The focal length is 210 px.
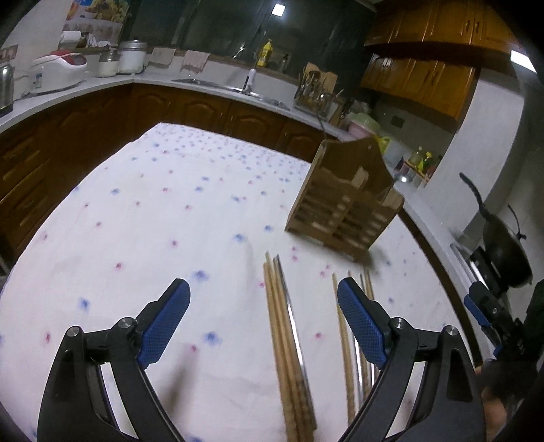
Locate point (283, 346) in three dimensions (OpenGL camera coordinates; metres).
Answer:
(0.021, -0.123, -0.183)

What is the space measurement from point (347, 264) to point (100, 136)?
133.6 centimetres

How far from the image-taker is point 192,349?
0.154 metres

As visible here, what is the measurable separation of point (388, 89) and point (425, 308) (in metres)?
1.514

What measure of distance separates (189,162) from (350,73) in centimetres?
193.0

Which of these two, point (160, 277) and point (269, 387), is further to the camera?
point (160, 277)

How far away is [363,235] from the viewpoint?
0.302m

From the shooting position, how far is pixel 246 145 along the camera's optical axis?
0.568m

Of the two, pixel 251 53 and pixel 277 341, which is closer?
pixel 277 341

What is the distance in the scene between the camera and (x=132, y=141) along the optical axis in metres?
1.192

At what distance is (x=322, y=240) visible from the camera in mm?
325

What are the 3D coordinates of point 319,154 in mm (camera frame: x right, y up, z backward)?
(77, 93, -263)

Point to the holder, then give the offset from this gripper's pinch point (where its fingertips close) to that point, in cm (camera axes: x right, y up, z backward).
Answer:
(343, 207), offset (11.7, 5.8, -15.5)

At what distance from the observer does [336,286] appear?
0.890 ft

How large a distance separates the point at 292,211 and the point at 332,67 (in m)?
1.889

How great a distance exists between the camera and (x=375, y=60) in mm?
1225

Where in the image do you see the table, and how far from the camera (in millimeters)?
(136, 203), 257 millimeters

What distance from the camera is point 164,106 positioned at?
107.8 centimetres

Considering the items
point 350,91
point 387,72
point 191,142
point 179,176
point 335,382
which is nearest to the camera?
point 335,382
